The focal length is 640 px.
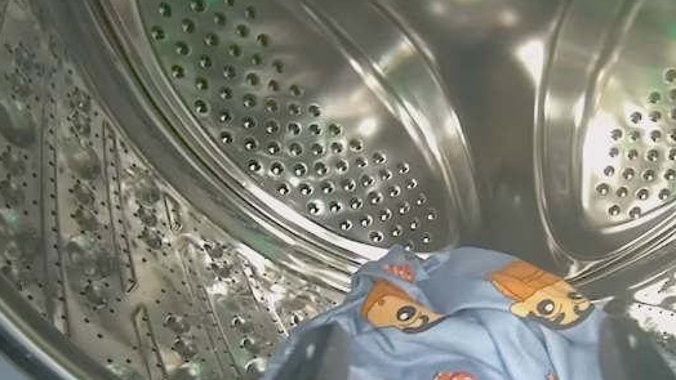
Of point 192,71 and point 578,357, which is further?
point 192,71

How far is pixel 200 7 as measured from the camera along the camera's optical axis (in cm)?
46.3

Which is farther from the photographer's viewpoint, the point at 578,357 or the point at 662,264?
the point at 662,264

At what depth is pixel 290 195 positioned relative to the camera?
1.691ft

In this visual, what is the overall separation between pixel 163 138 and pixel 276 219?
0.098 meters

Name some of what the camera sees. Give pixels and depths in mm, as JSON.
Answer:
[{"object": "steel drum", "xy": [271, 97], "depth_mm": 482}]

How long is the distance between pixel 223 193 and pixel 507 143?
0.213 metres

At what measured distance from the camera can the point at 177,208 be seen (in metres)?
0.470

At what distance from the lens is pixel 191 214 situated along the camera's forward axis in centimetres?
47.7

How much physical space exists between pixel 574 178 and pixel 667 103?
0.086m

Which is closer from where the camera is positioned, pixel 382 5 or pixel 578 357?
pixel 578 357

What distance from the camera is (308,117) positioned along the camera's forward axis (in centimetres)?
48.4

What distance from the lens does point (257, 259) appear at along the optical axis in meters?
0.492

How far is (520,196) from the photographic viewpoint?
463 millimetres

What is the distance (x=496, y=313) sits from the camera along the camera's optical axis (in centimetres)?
27.5

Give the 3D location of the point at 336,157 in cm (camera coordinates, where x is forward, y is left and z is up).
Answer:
(49.4, 0.1, 2.4)

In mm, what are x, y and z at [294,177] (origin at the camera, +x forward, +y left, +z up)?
(509, 31, 9)

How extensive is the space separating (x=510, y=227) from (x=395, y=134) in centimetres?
11.1
